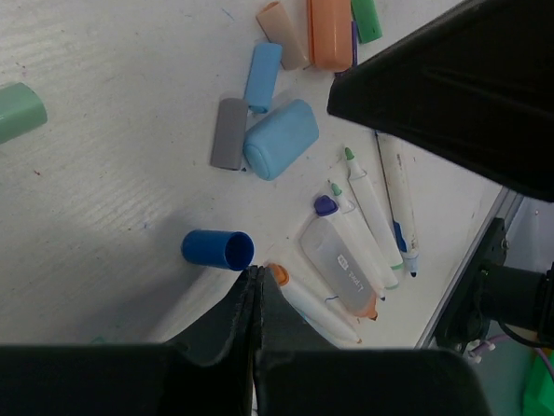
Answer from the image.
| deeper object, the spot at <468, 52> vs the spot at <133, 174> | The spot at <133, 174> |
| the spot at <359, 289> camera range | 23 centimeters |
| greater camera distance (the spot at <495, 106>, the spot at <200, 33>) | The spot at <200, 33> |
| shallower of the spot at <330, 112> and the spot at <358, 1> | The spot at <330, 112> |
